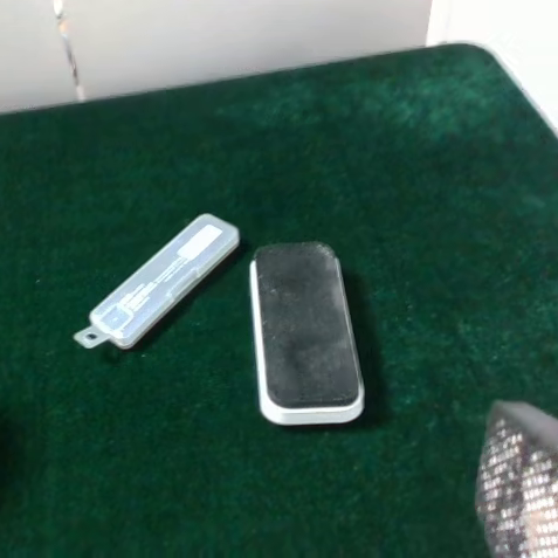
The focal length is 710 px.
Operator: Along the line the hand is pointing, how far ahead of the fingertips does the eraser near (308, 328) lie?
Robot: The eraser near (308, 328): 0.296 m.
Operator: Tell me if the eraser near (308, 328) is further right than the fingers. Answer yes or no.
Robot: yes
